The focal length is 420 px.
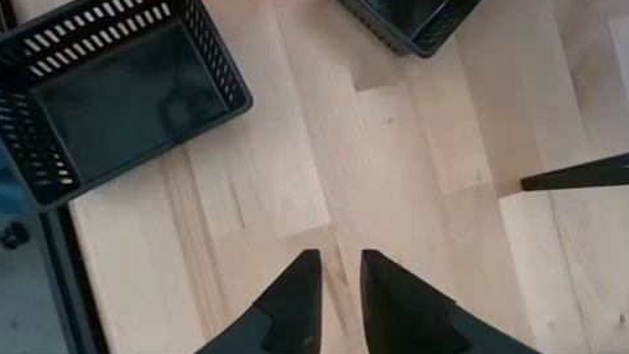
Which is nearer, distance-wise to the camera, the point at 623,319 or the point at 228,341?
the point at 228,341

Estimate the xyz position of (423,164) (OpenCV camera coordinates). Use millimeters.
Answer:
(91, -10, 356)

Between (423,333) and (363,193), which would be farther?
(363,193)

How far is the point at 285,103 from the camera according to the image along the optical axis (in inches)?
13.61

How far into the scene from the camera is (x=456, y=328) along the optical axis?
0.213 feet

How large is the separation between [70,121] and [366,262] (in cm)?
30.5

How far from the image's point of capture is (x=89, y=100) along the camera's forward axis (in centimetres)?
32.4

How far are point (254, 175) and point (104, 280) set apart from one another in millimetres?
142

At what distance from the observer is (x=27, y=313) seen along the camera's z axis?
3.405ft

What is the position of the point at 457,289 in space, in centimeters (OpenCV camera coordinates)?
(12.0, 9.5, 35.3)

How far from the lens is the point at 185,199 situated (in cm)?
33.1

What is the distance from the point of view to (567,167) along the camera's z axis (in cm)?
37.2

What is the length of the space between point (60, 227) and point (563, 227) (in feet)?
1.356

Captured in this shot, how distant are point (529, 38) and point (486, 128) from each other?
0.089 metres

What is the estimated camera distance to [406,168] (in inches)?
13.94

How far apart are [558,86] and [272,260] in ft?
0.948

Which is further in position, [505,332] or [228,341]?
[505,332]

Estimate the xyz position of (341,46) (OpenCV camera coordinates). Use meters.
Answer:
(0.022, -0.108, 0.354)

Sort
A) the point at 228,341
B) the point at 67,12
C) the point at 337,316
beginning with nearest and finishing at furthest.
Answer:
1. the point at 228,341
2. the point at 67,12
3. the point at 337,316

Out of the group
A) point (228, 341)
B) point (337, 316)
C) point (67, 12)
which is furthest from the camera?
point (337, 316)

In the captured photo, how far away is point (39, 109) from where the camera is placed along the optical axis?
318 mm

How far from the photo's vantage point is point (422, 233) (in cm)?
35.2

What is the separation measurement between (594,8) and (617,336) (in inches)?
11.47
